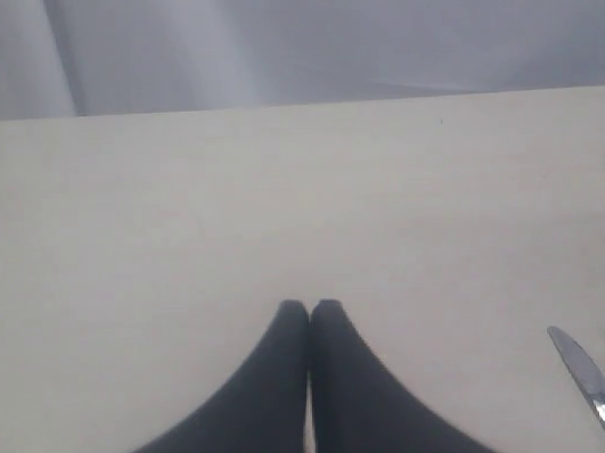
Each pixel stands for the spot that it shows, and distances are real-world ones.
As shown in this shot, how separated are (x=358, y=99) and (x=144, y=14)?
320mm

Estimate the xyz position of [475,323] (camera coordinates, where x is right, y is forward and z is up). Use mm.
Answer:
(114, 373, -64)

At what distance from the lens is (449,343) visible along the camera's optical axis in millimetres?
360

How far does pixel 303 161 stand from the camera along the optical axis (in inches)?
21.51

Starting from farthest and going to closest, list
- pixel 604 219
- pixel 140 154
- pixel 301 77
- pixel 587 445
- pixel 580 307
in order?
pixel 301 77
pixel 140 154
pixel 604 219
pixel 580 307
pixel 587 445

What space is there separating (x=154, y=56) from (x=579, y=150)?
52.9 cm

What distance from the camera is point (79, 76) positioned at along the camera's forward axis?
0.744m

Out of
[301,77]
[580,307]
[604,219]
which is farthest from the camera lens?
[301,77]

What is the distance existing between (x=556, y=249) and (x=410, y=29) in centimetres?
45.6

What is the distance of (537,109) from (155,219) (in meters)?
0.441

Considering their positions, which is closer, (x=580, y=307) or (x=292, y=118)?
(x=580, y=307)

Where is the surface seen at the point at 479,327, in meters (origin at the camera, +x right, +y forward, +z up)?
(0.116, 0.370, -0.066)

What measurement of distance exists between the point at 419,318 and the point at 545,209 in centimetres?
17.6

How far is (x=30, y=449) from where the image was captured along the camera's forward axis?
30.6cm

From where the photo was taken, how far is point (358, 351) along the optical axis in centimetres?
9.4

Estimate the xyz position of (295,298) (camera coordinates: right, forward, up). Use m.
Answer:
(-0.005, 0.393, -0.050)

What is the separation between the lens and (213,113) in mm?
633

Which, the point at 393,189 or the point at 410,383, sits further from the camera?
the point at 393,189

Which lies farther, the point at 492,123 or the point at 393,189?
the point at 492,123

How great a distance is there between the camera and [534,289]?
39.6cm

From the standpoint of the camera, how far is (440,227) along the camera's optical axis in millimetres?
456

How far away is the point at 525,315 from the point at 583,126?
12.43 inches

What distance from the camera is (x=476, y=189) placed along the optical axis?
0.501m
